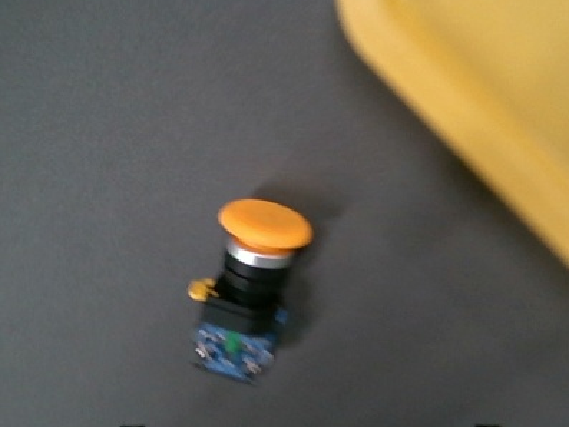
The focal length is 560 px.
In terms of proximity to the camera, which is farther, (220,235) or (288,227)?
(220,235)

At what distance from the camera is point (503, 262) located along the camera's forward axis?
24.5 cm

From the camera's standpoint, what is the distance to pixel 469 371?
0.861 feet

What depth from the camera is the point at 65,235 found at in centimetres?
27.5

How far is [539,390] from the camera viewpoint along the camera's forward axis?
0.26 meters

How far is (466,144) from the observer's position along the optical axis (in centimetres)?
20.4

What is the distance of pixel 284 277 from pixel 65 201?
0.11 m

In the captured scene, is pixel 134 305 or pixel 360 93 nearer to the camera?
pixel 360 93

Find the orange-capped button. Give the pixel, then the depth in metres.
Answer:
[250, 287], 0.239 metres

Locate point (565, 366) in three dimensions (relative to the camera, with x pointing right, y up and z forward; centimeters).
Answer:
(13.7, -7.4, 25.4)

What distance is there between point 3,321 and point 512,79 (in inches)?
10.66

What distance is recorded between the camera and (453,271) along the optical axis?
25.0cm

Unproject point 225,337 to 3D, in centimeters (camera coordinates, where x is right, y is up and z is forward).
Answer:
(-2.6, -5.6, 24.8)

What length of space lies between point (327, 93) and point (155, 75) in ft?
0.24

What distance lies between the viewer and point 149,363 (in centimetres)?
28.8

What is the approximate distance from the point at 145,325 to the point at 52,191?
3.07 inches

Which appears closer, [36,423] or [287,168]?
[287,168]

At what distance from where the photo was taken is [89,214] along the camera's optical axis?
0.27 m
